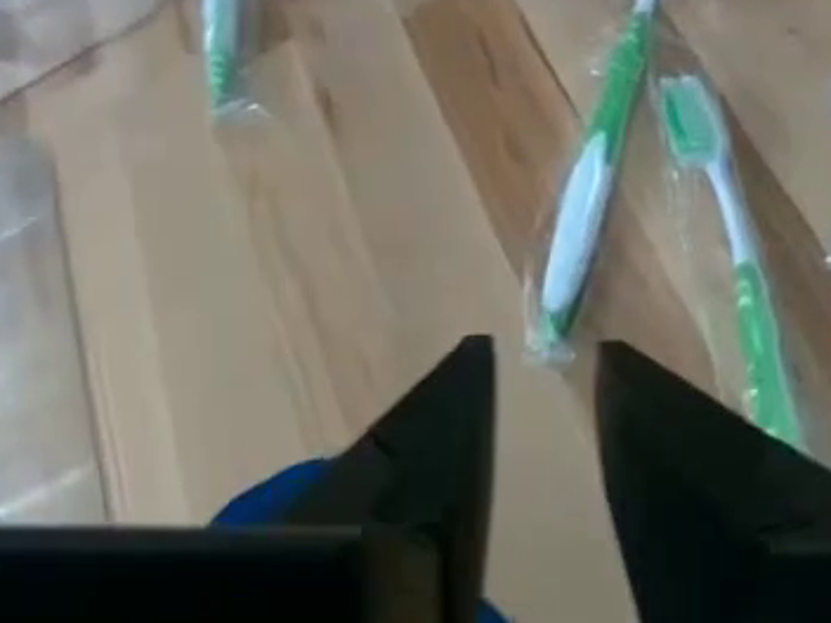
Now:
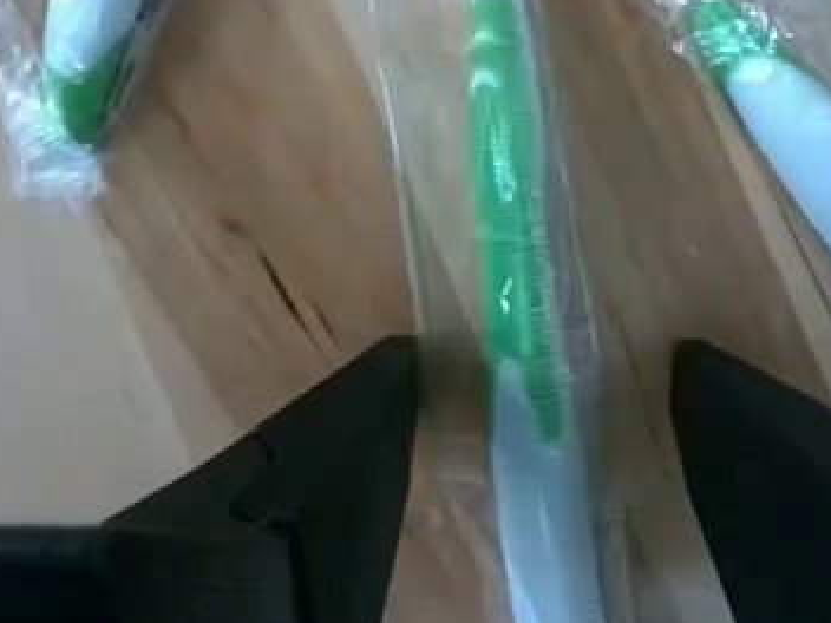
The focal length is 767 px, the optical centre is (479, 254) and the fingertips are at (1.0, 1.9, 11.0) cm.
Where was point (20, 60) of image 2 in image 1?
[534, 305]
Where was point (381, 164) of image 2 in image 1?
[698, 347]
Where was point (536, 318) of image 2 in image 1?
[782, 409]
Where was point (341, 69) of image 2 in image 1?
[675, 303]
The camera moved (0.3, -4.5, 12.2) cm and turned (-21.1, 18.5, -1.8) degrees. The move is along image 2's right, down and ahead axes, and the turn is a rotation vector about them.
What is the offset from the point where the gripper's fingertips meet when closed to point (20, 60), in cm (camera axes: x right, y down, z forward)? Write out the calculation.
In image 1: (534, 305)
Lens distortion: small
Corrected for the turn = (534, 305) rotated by (21.1, -18.5, 1.8) degrees = (279, 7)
Shift in x = 279 - 20 = 259 px
Pixels from centre = 279 - 479 = -200 px
Depth = (focal length * move right - pixels from centre * move ahead) / shift = (767 * 0.3 - (-200) * 12.2) / 259 = (230.1 - (-2440)) / 259 = 2670.1 / 259 = 10.3 cm
Right of the camera = (x - centre x) * depth / focal length = (20 - 479) * 10.3 / 767 = -6.2 cm
Down from the camera = (y - centre y) * depth / focal length = (60 - 254) * 10.3 / 767 = -2.6 cm
From the fingertips = (right, down, depth) - fingertips = (-6.2, -2.6, 10.3) - (1.0, 1.9, 11.0) = (-7.2, -4.5, -0.7) cm
Between the fingers? no
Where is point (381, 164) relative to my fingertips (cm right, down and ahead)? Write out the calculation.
In image 1: (698, 347)
Lens distortion: small
Corrected for the turn = (698, 347) rotated by (21.1, -18.5, 1.8) degrees = (445, 62)
Shift in y = 62 - 164 = -102 px
Pixels from centre = 62 - 254 = -192 px
Depth = (focal length * move down - pixels from centre * move ahead) / shift = (767 * (-4.5) - (-192) * 12.2) / (-102) = (-3451.5 - (-2342.4)) / (-102) = -1109.1 / (-102) = 10.9 cm
Right of the camera = (x - centre x) * depth / focal length = (381 - 479) * 10.9 / 767 = -1.4 cm
Down from the camera = (y - centre y) * depth / focal length = (164 - 254) * 10.9 / 767 = -1.3 cm
From the fingertips = (right, down, depth) - fingertips = (-1.4, -1.3, 10.9) - (1.0, 1.9, 11.0) = (-2.4, -3.2, -0.1) cm
Between the fingers? no
